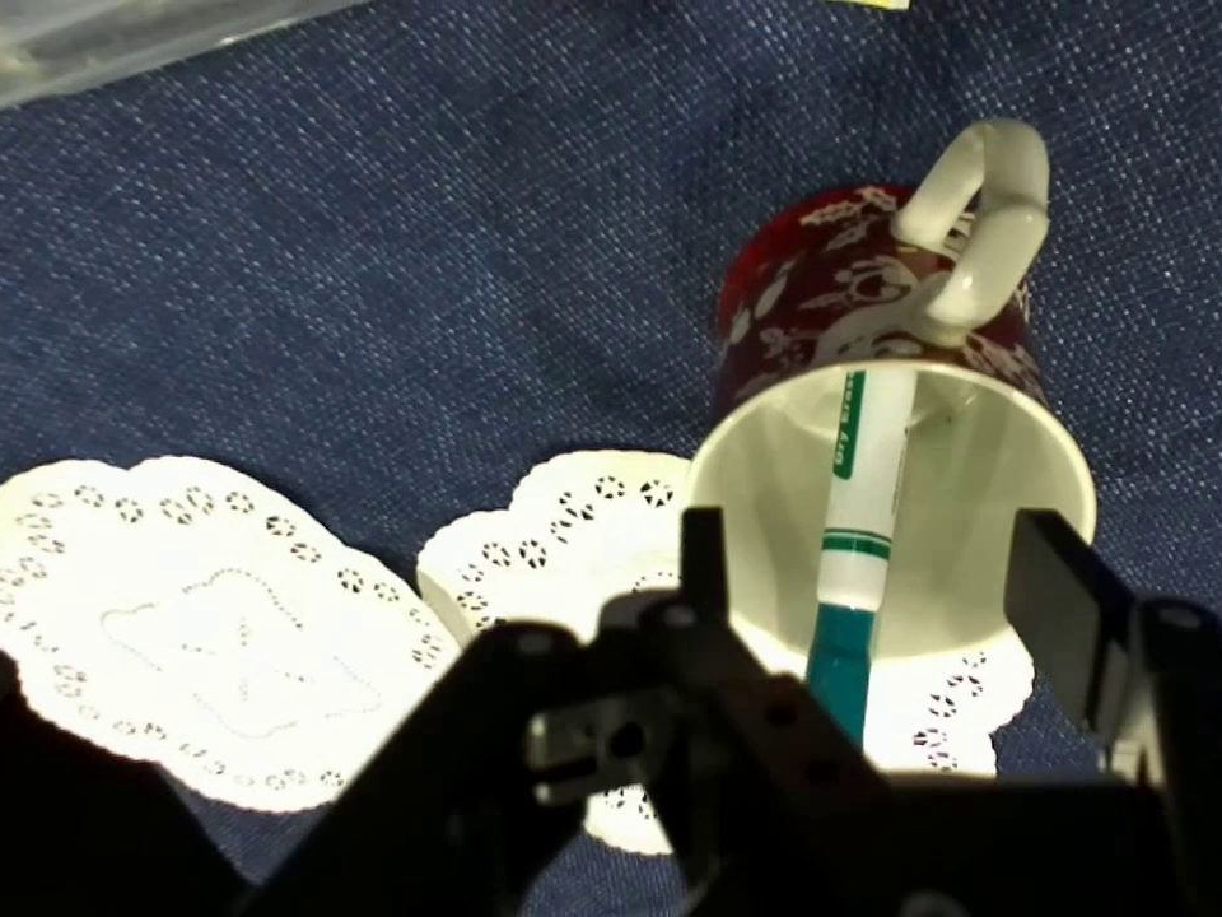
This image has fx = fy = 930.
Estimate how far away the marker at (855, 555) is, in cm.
22.2
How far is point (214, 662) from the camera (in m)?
0.410
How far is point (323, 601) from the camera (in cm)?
37.5
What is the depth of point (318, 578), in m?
0.368
